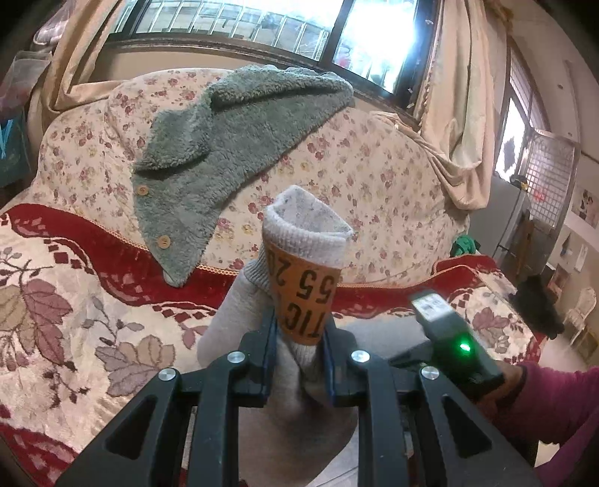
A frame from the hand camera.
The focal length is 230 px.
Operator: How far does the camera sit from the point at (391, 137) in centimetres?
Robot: 65.2 cm or so.
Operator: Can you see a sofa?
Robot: yep
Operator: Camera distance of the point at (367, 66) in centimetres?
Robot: Its depth is about 90.6 cm.
